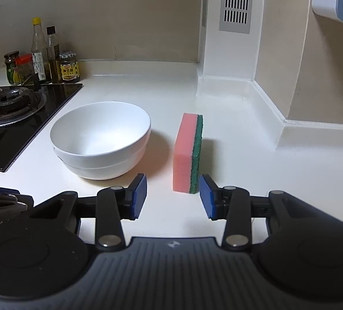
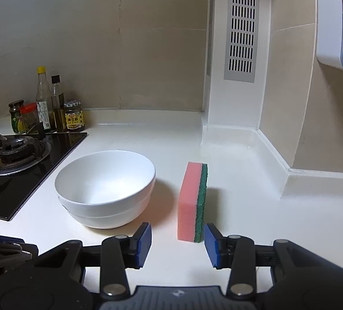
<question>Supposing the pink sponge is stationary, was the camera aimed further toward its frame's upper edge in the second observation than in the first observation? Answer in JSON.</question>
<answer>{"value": "yes"}</answer>
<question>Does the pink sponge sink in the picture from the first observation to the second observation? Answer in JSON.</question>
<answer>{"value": "yes"}</answer>
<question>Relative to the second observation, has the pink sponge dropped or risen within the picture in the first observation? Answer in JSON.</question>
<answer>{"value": "risen"}</answer>
